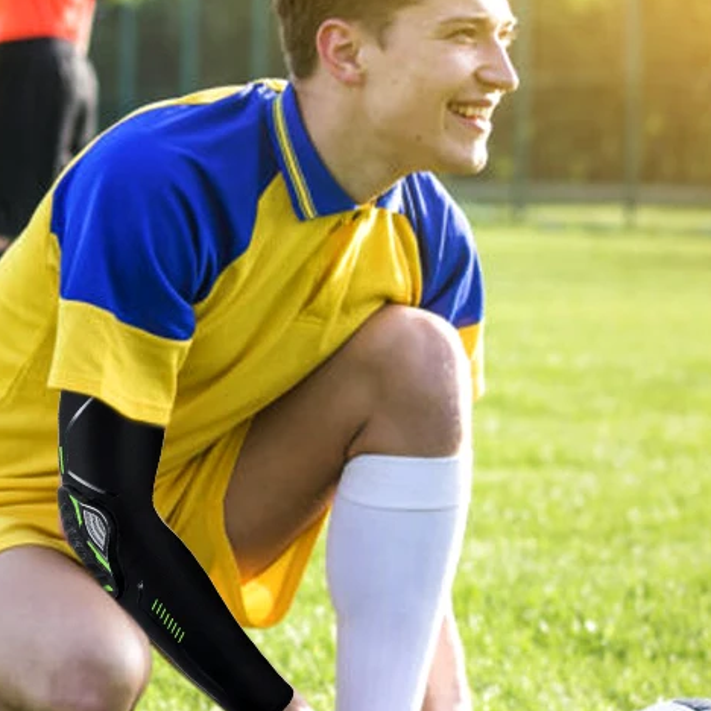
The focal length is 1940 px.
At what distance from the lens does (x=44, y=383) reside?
2712mm

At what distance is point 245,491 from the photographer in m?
2.86

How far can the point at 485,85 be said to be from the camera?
2.50 m

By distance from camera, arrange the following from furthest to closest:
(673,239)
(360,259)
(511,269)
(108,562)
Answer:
1. (673,239)
2. (511,269)
3. (360,259)
4. (108,562)

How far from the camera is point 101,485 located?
2.32 m

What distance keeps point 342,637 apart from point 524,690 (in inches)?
41.0

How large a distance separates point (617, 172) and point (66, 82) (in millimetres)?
18903

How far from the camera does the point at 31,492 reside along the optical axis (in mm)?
2740

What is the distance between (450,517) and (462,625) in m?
1.44

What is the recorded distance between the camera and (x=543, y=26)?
25628mm

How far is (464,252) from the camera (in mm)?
2927

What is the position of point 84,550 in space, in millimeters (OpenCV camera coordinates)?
(-334, 241, 2374)

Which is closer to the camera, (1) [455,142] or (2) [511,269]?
(1) [455,142]

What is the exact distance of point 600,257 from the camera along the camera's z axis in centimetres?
1878

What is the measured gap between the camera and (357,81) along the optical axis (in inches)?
99.0

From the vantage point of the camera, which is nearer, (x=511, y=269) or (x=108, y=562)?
(x=108, y=562)

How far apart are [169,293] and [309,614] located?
81.6 inches

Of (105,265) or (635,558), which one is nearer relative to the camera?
(105,265)

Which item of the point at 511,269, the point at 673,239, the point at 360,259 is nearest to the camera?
the point at 360,259

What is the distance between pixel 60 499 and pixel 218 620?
0.27m

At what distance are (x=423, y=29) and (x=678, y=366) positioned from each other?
23.1 ft

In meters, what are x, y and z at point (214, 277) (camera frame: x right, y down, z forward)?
(-0.18, -0.10, 2.54)

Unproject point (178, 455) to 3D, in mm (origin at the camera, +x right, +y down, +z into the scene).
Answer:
(-257, 144, 2802)
